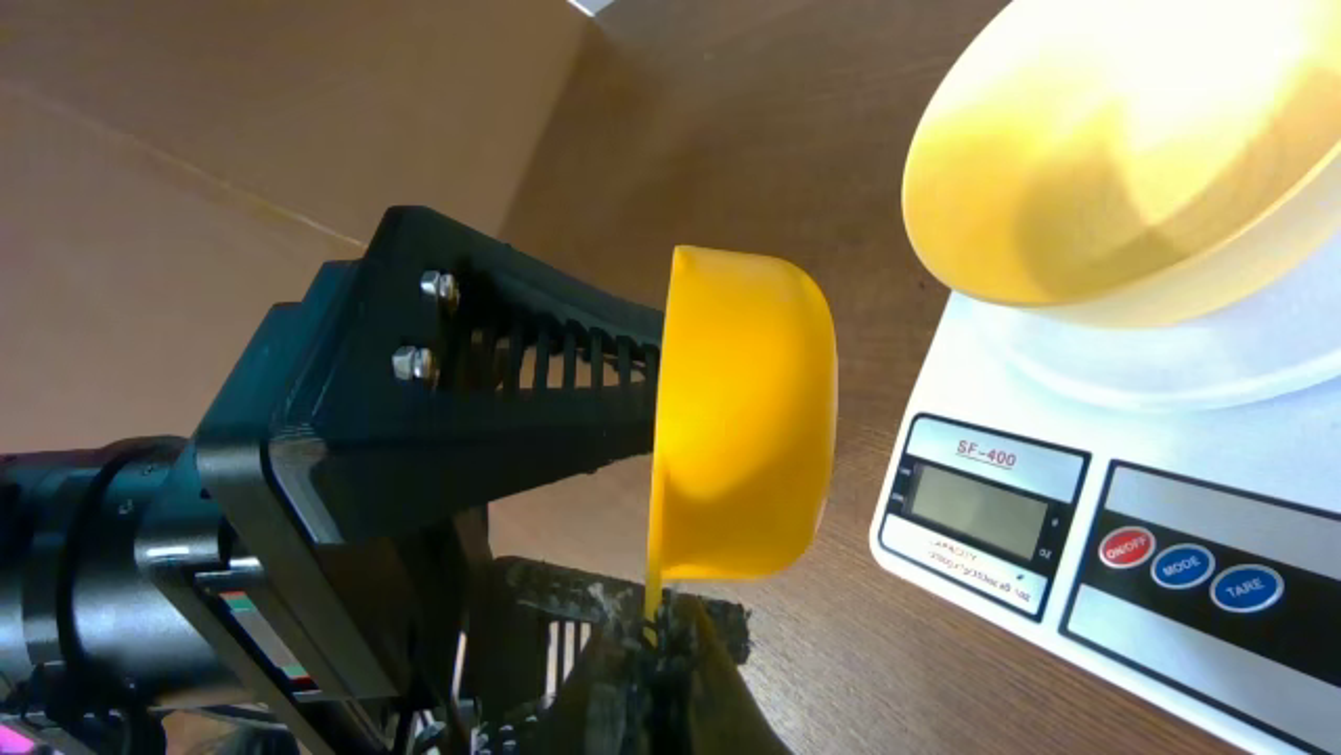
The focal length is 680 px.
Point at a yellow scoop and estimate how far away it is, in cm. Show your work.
Location: (746, 389)
Edges: (734, 577), (756, 256)
Size in the image = sqrt((756 - 734)^2 + (577 - 256)^2) = 322 px
Real size: about 5.1 cm
Depth = focal length * real size / size in the image = 680 * 5.1 / 322 = 10.8 cm
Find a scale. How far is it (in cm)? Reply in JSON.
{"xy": [1111, 506], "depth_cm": 20.3}
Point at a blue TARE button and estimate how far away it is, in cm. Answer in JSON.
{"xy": [1249, 586], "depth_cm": 17.3}
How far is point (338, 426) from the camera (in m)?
0.088
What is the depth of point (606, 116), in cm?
73.5
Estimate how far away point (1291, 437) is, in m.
0.174
